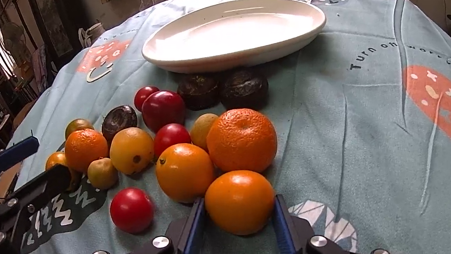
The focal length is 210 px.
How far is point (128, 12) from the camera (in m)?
1.08
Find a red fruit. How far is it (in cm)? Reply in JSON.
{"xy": [132, 208], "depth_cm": 11.8}
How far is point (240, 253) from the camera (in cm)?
10.9
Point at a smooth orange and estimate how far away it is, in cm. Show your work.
Pixel: (184, 167)
Edges: (168, 196), (199, 147)
Size in the image = √((199 - 168)² + (196 - 147)²) = 58 px
True size ≈ 3.5 cm
Distance = focal length × true size / size in the image = 210 × 3.5 / 58 = 12.7 cm
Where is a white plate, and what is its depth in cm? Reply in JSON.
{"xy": [248, 31], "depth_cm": 27.6}
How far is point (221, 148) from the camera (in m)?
0.12
